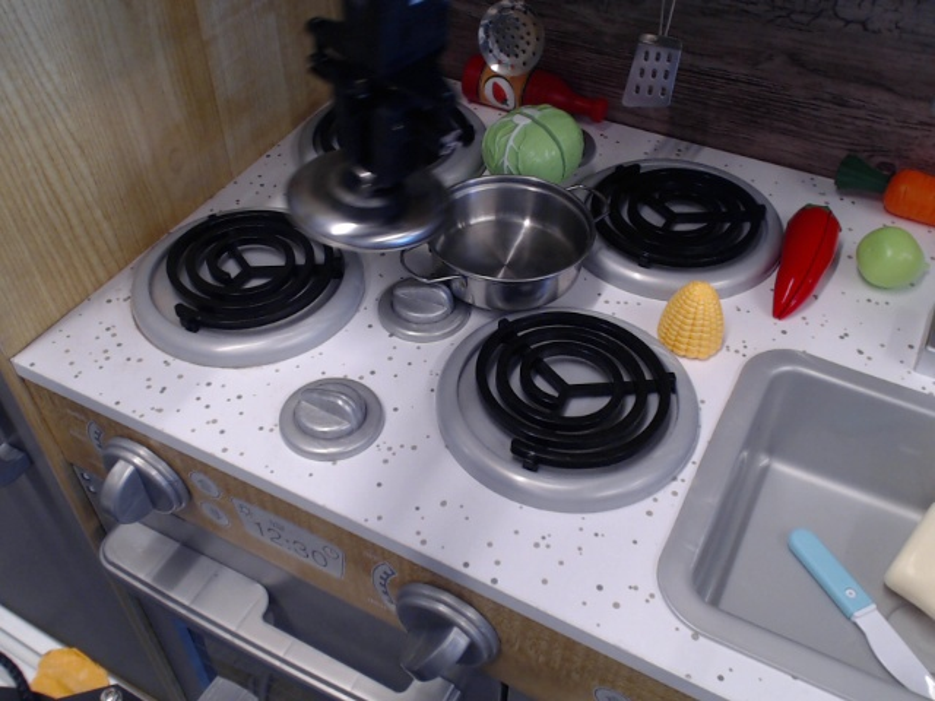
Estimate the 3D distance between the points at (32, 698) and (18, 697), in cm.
0.4
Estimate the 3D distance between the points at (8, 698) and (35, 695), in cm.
0.8
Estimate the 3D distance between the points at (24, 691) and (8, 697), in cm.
0.4
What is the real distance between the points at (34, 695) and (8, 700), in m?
0.007
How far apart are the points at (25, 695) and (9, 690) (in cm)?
0.5
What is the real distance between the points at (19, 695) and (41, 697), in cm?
0.6
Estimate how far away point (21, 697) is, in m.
0.250
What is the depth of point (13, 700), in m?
0.249
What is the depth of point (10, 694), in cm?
25.0
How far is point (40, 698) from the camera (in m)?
0.249
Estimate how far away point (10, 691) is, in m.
0.251
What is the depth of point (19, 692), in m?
0.250
